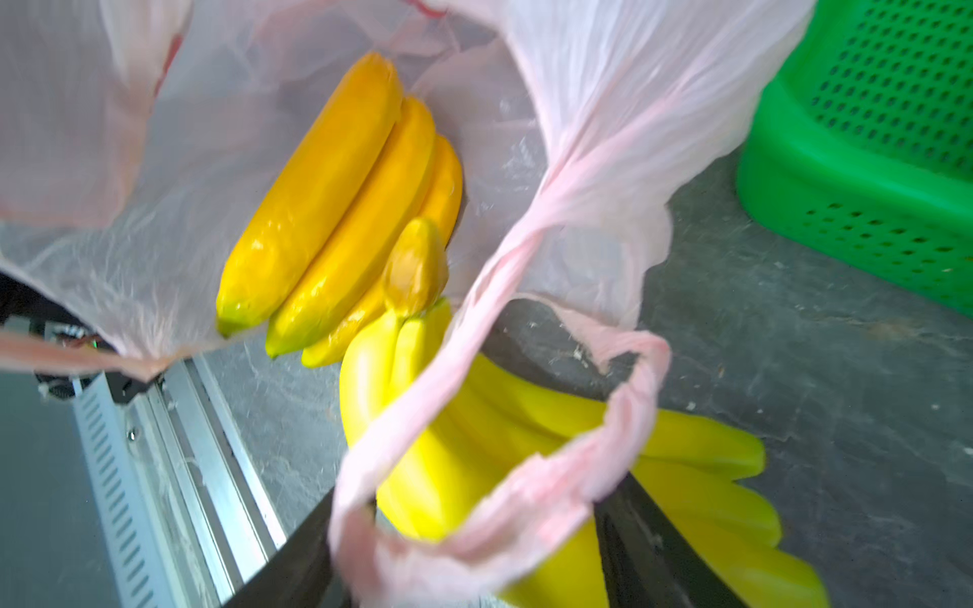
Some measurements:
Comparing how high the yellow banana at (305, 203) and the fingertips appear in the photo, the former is higher.
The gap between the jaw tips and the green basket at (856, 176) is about 155mm.
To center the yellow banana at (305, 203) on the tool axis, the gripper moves 95mm left and 46mm up.
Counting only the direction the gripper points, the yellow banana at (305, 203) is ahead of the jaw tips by 121mm.
